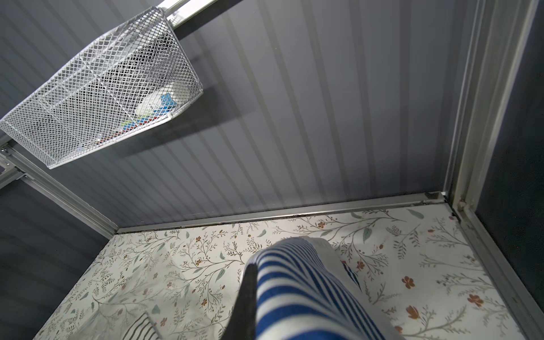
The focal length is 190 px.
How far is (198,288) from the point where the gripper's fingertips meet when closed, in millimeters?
451

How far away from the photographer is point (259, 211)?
57.4 cm

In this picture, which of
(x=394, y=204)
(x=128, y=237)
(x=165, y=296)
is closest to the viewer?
(x=394, y=204)

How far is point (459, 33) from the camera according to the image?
25.1 centimetres

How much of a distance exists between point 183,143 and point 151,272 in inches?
14.81

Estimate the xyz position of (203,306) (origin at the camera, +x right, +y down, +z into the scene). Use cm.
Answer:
(-13.4, 28.8, 41.9)

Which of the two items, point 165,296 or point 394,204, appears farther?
point 165,296

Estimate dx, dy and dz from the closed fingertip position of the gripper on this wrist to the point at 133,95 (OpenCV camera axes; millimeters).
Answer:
(-193, -150, 187)

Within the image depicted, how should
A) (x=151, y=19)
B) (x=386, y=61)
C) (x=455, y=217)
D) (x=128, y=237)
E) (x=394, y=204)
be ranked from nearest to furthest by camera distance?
(x=151, y=19) → (x=386, y=61) → (x=455, y=217) → (x=394, y=204) → (x=128, y=237)

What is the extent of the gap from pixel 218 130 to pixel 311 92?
0.683 ft

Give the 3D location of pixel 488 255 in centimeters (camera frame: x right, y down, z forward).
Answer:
(34.8, 12.8, 29.5)

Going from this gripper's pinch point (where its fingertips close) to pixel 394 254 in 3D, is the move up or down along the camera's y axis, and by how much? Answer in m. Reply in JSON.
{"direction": "down", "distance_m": 0.096}

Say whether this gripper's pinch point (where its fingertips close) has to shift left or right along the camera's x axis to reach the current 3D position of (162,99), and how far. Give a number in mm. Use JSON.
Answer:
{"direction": "left", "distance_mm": 151}

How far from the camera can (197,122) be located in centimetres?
41.8

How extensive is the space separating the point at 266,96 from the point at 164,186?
1.419 ft

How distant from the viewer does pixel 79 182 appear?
0.680m

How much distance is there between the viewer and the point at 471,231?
0.325m

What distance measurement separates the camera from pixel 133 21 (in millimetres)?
242

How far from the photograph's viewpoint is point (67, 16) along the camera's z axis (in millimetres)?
321

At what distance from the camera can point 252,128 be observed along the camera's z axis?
0.400 m

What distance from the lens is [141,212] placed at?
73.1 centimetres

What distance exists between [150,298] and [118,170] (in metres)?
0.357

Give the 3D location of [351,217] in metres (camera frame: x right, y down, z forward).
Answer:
(0.195, 0.104, 0.423)

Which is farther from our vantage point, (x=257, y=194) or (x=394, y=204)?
(x=257, y=194)

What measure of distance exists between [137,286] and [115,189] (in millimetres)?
312

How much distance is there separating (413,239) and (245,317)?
403mm

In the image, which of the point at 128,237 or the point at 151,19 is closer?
the point at 151,19
